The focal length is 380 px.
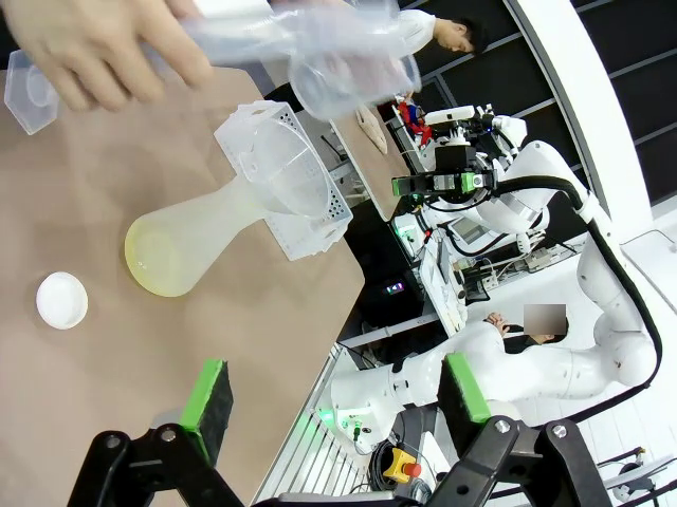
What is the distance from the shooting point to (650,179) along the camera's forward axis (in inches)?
131.75

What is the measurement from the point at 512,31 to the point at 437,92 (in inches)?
46.21

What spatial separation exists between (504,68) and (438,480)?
13.567ft

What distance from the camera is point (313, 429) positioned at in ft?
2.49

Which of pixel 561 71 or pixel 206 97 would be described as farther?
pixel 561 71

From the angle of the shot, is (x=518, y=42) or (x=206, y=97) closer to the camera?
(x=206, y=97)

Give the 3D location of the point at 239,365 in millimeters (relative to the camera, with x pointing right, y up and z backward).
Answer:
(-128, -138, -476)

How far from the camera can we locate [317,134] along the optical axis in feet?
11.96

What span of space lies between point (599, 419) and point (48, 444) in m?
3.05

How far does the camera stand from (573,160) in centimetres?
371.5

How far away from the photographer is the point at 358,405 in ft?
2.64

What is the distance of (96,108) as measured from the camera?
0.40 meters

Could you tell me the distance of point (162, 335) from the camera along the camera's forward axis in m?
0.39

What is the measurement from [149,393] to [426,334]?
2.32 m

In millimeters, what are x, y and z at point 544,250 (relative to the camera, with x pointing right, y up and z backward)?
(2535, 117, -4240)

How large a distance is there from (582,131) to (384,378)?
4035mm

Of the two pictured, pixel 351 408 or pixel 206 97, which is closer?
pixel 206 97

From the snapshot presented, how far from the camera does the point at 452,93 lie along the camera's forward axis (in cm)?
393.8

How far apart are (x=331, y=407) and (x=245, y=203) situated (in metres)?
0.62

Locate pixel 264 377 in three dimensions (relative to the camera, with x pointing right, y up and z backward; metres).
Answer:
(-0.100, -0.162, -0.507)

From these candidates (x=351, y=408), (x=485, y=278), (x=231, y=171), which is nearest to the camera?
(x=231, y=171)

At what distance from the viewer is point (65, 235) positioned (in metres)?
0.32

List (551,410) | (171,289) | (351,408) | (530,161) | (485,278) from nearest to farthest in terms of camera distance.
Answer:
1. (171,289)
2. (530,161)
3. (351,408)
4. (551,410)
5. (485,278)
